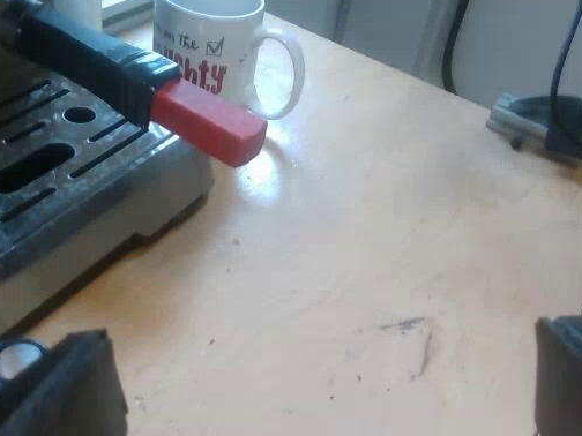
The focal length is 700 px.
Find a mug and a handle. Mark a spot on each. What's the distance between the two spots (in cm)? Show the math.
Mug: pixel (208, 29), depth ~ 50.0 cm
Handle: pixel (265, 34), depth ~ 52.3 cm
Gap across the image ~ 3.9 cm
Depth gap = 52.3 - 50.0 = 2.3 cm
Distance = sqrt(gap across the image**2 + depth gap**2) = sqrt(3.9**2 + 2.3**2) = 4.5 cm
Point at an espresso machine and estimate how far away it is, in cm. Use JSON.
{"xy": [53, 170], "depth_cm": 39.5}
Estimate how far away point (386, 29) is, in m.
1.436
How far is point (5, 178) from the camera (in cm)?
38.6
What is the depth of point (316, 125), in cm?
59.2
